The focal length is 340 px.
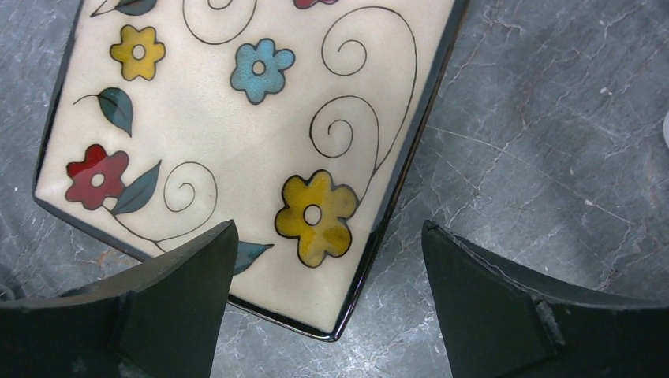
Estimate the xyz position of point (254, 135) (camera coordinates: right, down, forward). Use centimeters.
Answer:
(-4.3, -3.0, 18.7)

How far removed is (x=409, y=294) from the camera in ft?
0.589

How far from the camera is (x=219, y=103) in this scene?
19.2 centimetres

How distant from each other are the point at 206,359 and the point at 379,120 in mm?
124

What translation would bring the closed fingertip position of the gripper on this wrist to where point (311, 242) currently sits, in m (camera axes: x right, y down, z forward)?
(-0.010, 0.010, 0.028)

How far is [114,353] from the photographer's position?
6.6 centimetres

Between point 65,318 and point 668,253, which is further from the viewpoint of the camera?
point 668,253

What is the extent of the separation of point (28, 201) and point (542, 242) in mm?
326

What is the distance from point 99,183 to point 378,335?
18.7cm

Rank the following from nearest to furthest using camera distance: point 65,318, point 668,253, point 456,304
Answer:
point 65,318 → point 456,304 → point 668,253

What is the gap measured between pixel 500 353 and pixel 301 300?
10.9cm

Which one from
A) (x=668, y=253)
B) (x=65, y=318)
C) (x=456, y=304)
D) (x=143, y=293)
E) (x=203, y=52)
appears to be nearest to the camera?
(x=65, y=318)

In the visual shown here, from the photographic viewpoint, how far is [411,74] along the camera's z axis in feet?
0.536

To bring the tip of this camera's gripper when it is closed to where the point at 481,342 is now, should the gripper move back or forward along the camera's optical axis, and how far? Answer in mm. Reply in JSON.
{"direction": "back", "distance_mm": 59}

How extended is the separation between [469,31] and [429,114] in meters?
0.047

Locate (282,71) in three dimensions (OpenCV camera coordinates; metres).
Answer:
(-0.027, -0.064, 0.183)

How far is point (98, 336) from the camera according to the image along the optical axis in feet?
0.201

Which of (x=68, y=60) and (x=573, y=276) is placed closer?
(x=573, y=276)

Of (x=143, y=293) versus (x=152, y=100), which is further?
(x=152, y=100)

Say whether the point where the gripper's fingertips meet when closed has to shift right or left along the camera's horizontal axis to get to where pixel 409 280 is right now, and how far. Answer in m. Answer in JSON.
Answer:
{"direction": "right", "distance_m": 0.042}

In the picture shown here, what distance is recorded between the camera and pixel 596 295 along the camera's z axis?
2.82 inches

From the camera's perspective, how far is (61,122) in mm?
207

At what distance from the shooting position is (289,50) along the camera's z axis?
7.17 inches

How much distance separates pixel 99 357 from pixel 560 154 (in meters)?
0.190

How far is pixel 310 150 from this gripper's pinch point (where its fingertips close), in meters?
0.049

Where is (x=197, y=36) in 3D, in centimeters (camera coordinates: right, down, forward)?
(-7.7, -8.8, 19.4)

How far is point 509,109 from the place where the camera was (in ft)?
0.554
